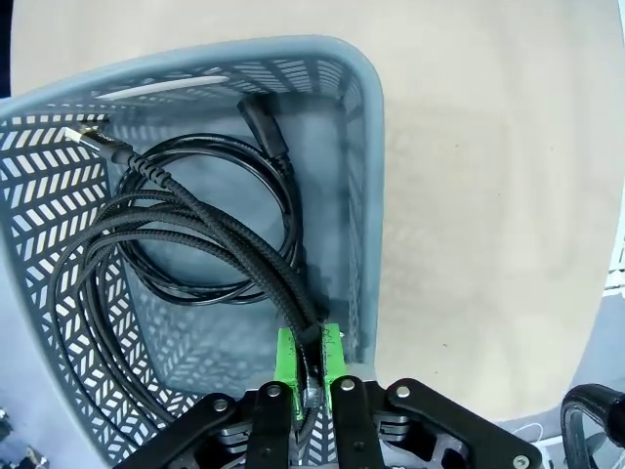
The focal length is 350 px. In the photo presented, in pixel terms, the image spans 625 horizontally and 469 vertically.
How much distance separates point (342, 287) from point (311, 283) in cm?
2.5

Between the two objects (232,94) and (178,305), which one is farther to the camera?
(178,305)

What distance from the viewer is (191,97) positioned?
8.64 inches

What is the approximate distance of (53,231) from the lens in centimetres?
20.2

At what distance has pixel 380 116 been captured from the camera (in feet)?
0.40

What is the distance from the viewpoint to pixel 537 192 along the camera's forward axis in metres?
0.25

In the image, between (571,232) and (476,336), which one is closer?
(571,232)

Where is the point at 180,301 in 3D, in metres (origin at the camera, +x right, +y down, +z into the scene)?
(-0.110, 0.052, 0.278)

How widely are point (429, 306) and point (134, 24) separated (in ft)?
1.12

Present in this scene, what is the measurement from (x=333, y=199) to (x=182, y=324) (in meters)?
0.18

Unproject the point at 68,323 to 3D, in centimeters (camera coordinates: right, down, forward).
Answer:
(-18.1, 6.3, 21.4)

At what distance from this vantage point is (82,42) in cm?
22.5

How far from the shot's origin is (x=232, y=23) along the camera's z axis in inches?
8.67

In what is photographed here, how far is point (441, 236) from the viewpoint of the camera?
26.6 cm

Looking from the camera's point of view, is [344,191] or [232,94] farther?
[344,191]

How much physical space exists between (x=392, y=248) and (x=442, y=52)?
15.5cm

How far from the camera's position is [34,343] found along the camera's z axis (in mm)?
181
